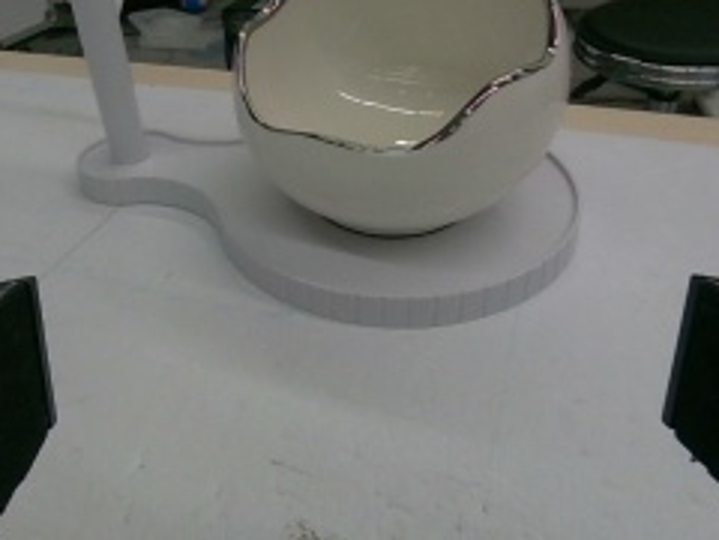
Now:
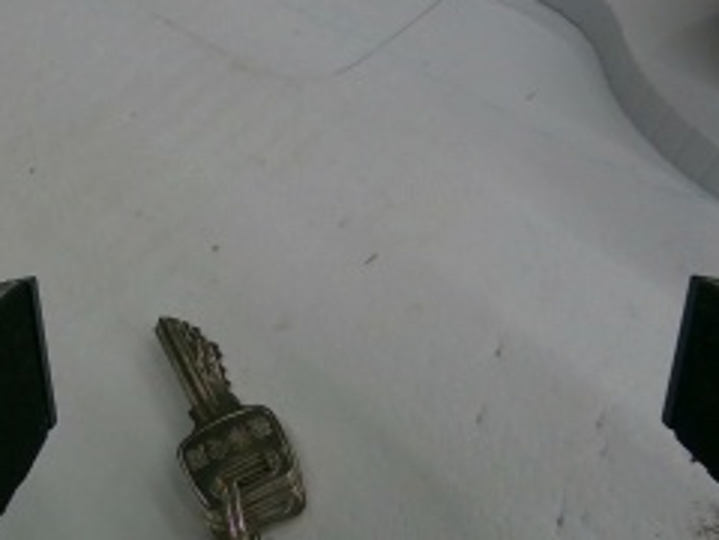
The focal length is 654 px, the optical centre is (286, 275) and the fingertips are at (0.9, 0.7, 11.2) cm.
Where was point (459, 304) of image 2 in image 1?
[112, 438]
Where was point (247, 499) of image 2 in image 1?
out of view
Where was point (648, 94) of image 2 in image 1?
[242, 252]
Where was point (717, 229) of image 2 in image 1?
[303, 331]
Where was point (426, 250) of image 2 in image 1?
[86, 405]
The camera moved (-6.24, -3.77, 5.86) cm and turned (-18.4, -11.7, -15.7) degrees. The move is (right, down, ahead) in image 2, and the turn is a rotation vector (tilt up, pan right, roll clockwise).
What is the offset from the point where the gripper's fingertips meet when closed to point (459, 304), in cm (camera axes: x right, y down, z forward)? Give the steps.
Match in image 1: (112, 438)
Lens distortion: small
Without the rotation = (112, 438) rotated by (18.4, 11.7, 15.7) degrees = (243, 192)
Parallax in x = 243 - 459 = -216 px
Pixels from centre = 243 - 286 = -43 px
Depth = (focal length * move right - pixels from centre * move ahead) / parallax = (654 * (-6.24) - (-43) * 5.86) / (-216) = (-4080.96 - (-251.98)) / (-216) = -3828.98 / (-216) = 17.7 cm
Right of the camera = (x - centre x) * depth / focal length = (459 - 286) * 17.7 / 654 = 4.7 cm
Down from the camera = (y - centre y) * depth / focal length = (304 - 275) * 17.7 / 654 = 0.8 cm
From the fingertips = (right, down, depth) - fingertips = (4.7, 0.8, 17.7) - (0.9, 0.7, 11.2) = (3.8, 0.1, 6.5) cm
Would closing now pinch that exact spot? no
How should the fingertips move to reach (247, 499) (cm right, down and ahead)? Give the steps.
Match in image 1: out of view, so can't triangulate
Depth by eye ~ 14.1 cm
Right of the camera = (x - centre x) * depth / focal length = (247 - 286) * 14.1 / 654 = -0.8 cm
Down from the camera = (y - centre y) * depth / focal length = (499 - 275) * 14.1 / 654 = 4.8 cm
From the fingertips = (right, down, depth) - fingertips = (-0.8, 4.8, 14.1) - (0.9, 0.7, 11.2) = (-1.7, 4.1, 2.9) cm
Would closing now pinch that exact spot? no
